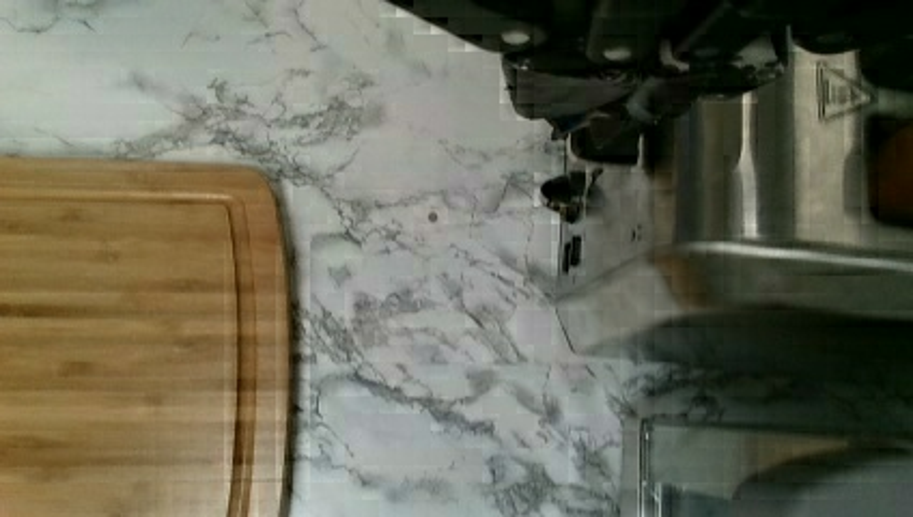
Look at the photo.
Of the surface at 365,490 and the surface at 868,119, the surface at 868,119 is higher.
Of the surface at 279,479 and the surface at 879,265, the surface at 879,265 is higher.
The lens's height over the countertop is 38 cm.
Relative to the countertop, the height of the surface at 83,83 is 0 cm.
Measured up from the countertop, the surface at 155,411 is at 2 cm.
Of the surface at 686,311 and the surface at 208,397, the surface at 686,311 is higher.
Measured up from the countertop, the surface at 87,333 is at 2 cm.
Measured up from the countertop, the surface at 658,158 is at 15 cm.
